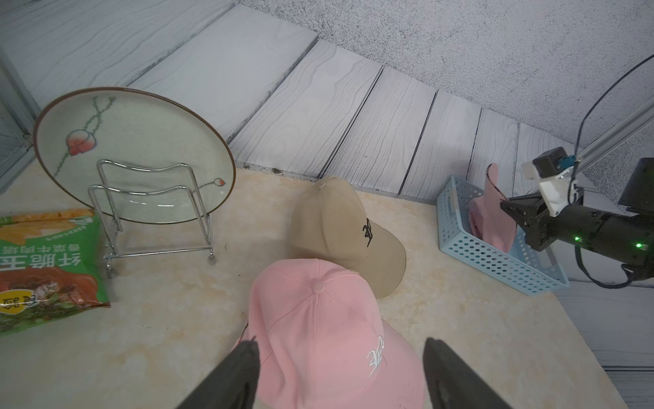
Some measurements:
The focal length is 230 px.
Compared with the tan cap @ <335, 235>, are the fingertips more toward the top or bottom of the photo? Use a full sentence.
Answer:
The fingertips are nearer the bottom of the photo than the tan cap @ <335, 235>.
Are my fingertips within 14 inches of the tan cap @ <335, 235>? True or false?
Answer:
true
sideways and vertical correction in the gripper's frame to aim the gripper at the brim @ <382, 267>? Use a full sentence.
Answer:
Aligning the claw with the brim @ <382, 267> in the gripper's frame takes 3.6 inches right and 7.5 inches down.
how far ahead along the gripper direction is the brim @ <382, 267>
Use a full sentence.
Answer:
The forward offset of the brim @ <382, 267> from the gripper's fingertips along the gripper's axis is 11.3 inches.
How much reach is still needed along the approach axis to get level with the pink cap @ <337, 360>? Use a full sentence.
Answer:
The approach depth from the fingertips to the pink cap @ <337, 360> is about 3.3 inches.
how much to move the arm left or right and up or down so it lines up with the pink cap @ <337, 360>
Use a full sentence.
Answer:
For a straight-on approach to the pink cap @ <337, 360>, shift the end effector 0.1 inches right and 5.5 inches down.
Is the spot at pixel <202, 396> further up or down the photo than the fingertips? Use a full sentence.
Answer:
In the photo, the spot at pixel <202, 396> appears further down.
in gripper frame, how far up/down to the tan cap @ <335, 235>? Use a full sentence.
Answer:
The up/down move of the end effector in its own frame that lines it up with the tan cap @ <335, 235> is 3.6 inches down.
